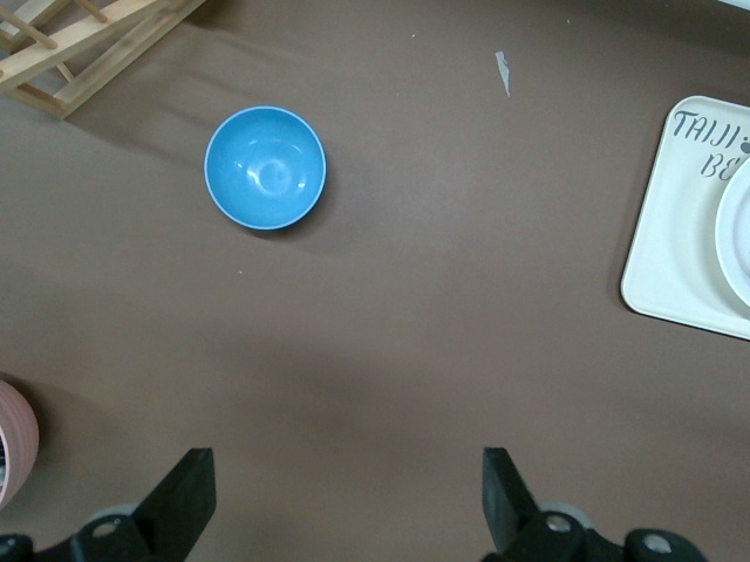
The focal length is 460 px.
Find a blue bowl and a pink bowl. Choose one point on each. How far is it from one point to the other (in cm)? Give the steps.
Blue bowl: at (264, 166), depth ≈ 53.6 cm
Pink bowl: at (19, 430), depth ≈ 50.0 cm
Gap across the image ≈ 40.1 cm
Depth gap = 53.6 - 50.0 = 3.6 cm
Total distance = √(gap across the image² + depth gap²) = √(40.1² + 3.6²) = 40.3 cm
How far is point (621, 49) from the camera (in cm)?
53.7
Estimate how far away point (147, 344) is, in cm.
56.6
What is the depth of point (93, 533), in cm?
10.1
